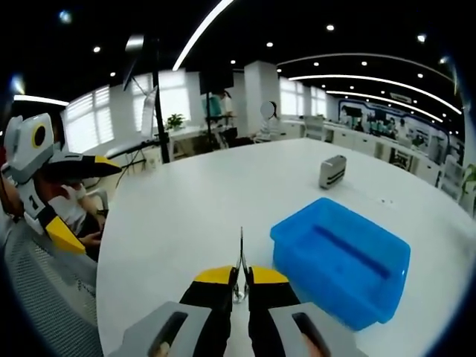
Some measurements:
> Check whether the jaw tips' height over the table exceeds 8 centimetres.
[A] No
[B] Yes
A
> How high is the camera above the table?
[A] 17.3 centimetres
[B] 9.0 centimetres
A
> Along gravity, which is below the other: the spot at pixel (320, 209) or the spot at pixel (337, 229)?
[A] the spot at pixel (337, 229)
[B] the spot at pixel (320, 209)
A
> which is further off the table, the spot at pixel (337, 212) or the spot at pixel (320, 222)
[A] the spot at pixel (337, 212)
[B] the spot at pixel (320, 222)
A
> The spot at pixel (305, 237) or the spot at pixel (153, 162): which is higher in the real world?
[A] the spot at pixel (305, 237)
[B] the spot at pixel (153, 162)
B
